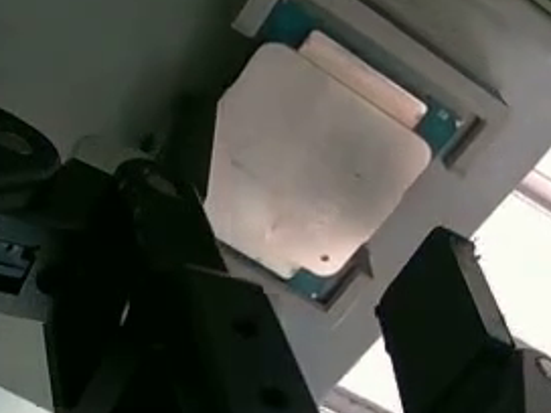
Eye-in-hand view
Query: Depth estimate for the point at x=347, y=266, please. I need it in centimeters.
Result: 18.1
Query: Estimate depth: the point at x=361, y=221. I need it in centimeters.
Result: 17.1
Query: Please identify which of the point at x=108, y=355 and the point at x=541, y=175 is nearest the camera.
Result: point at x=108, y=355
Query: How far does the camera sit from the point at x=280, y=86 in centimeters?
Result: 15.8
